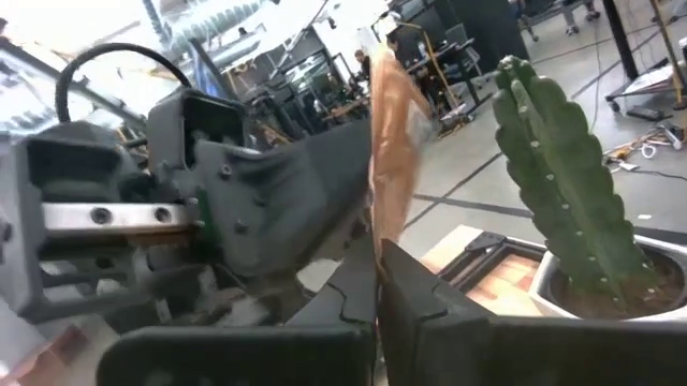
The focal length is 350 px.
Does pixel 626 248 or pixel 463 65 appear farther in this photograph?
pixel 463 65

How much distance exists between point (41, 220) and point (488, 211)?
2664mm

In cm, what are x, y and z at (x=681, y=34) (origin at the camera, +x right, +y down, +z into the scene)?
(275.6, -129.9, 279.8)

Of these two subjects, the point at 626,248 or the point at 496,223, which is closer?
the point at 626,248

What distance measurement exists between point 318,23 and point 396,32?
1.125 m

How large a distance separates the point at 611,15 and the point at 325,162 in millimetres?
3371

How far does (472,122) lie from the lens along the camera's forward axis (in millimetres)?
4546

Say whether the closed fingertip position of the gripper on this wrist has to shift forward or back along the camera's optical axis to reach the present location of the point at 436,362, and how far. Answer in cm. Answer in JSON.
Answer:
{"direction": "back", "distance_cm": 5.3}

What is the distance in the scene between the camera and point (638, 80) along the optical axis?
8.350 ft

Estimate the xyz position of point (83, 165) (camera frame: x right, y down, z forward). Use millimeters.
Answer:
(-94, -11, 126)

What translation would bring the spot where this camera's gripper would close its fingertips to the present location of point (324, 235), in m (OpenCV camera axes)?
(-0.017, -0.002, 0.037)

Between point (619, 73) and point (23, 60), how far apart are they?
4.604 m

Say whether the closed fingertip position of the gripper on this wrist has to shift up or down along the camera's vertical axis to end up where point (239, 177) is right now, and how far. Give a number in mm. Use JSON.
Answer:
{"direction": "up", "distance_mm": 26}

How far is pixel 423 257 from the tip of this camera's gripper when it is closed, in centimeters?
72.0

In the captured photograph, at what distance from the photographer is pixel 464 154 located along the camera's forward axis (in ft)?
12.201

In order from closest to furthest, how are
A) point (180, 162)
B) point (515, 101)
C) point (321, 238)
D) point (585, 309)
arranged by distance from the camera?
point (321, 238)
point (180, 162)
point (515, 101)
point (585, 309)

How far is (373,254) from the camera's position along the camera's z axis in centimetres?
9.1

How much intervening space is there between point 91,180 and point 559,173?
310mm

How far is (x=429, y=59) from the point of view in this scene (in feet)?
15.742

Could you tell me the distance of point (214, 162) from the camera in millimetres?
146

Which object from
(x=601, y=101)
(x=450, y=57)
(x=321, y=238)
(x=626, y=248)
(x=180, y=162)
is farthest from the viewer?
(x=450, y=57)

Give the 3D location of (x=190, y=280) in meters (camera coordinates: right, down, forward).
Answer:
(-0.065, 0.037, 0.150)

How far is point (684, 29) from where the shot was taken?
9.269ft

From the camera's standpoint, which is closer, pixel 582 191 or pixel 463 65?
pixel 582 191

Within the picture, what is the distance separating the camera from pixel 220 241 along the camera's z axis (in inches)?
5.45

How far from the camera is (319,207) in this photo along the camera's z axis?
0.137m

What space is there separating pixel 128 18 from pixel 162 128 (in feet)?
13.818
